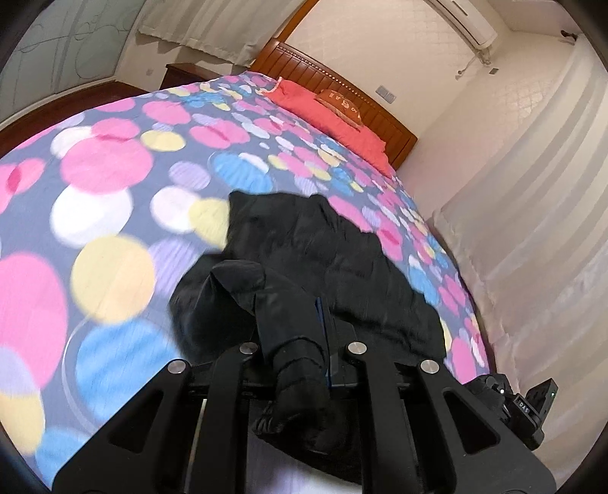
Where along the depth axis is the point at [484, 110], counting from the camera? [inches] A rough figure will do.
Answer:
About 42 inches from the camera.
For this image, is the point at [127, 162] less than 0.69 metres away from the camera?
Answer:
Yes.
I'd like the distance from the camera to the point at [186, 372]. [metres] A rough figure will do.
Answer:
Around 0.06 metres.
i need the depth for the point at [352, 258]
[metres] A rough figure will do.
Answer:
It's about 0.46 metres away.
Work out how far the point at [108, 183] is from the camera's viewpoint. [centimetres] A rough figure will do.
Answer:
It's roughly 24 centimetres from the lens.
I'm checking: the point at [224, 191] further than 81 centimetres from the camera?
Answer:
No.
